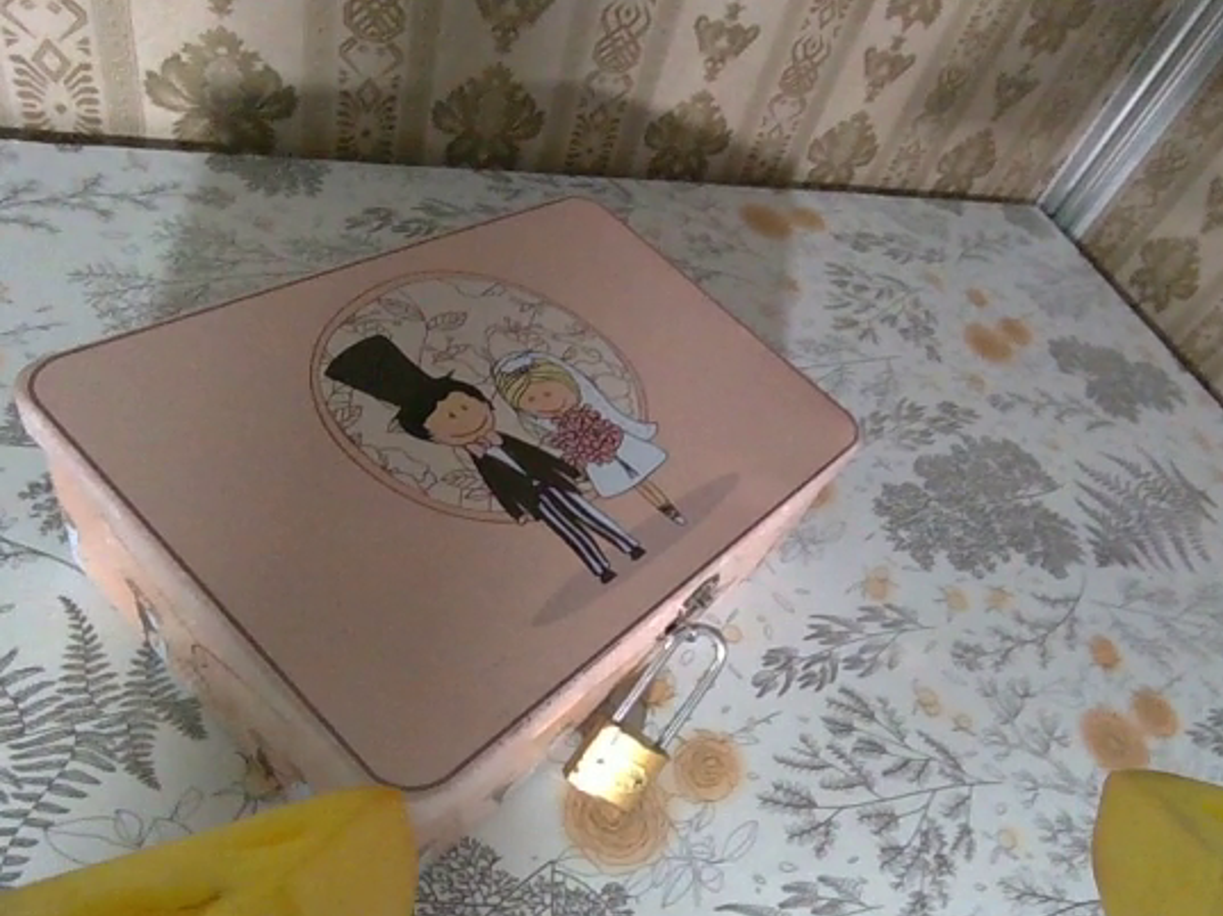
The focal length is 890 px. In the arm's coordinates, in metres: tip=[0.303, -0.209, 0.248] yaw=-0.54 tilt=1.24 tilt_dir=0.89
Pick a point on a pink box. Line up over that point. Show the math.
Pink box: at (342, 522)
Going straight down, the gripper lands: below the image
Error right in the image ~ -0.074 m
Error up in the image ~ 0.137 m
Image right, in the arm's axes = (cos(yaw), sin(yaw)) = (cos(-0.54), sin(-0.54)) = (0.858, -0.514)
Image up, in the arm's axes = (-sin(yaw), cos(yaw)) = (0.514, 0.858)
Move = error right * image right + error up * image up = -0.074 * (0.858, -0.514) + 0.137 * (0.514, 0.858) = (0.007, 0.156) m
New position = tip + move = (0.303, -0.209) + (0.007, 0.156) = (0.310, -0.053) m
Length of the move = sqrt(0.007**2 + 0.156**2) = 0.156 m
Lined up before the move (within 0.02 m)? 0.156 >= 0.02, so no
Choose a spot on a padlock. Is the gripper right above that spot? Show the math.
Padlock: at (620, 757)
Going straight down, the gripper lands: below the image
Error right in the image ~ 0.032 m
Error up in the image ~ 0.111 m
Image right, in the arm's axes = (cos(yaw), sin(yaw)) = (cos(-0.54), sin(-0.54)) = (0.858, -0.514)
Image up, in the arm's axes = (-sin(yaw), cos(yaw)) = (0.514, 0.858)
Move = error right * image right + error up * image up = 0.032 * (0.858, -0.514) + 0.111 * (0.514, 0.858) = (0.085, 0.079) m
New position = tip + move = (0.303, -0.209) + (0.085, 0.079) = (0.388, -0.130) m
Length of the move = sqrt(0.085**2 + 0.079**2) = 0.116 m
Lined up (within 0.02 m)? 0.116 >= 0.02, so no
